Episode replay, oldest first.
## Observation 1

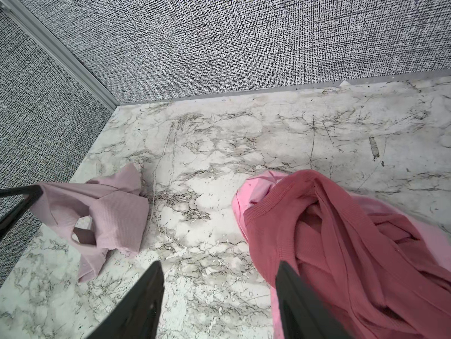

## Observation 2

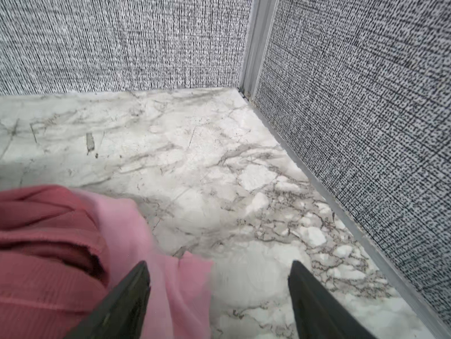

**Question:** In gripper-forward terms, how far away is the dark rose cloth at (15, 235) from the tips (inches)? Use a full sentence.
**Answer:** Along the tool axis, the dark rose cloth at (15, 235) sits beyond the tool tip by 0.3 inches.

